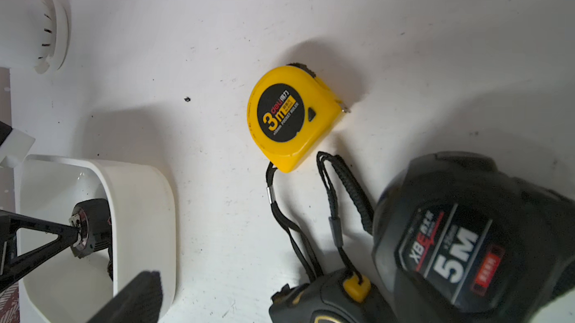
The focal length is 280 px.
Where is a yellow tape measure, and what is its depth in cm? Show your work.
Position in the image: (294, 109)
Endpoints: (257, 144), (319, 78)
Span in pixels = sqrt((319 - 257)^2 + (144 - 78)^2) = 91 px
Real span: about 5.7 cm
Distance = focal length * real span / span in pixels = 280 * 5.7 / 91 = 17.5 cm
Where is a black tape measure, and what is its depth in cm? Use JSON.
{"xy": [333, 315], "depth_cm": 14.8}
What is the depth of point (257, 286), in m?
0.219
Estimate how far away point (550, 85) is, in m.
0.126
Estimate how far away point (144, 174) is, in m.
0.259
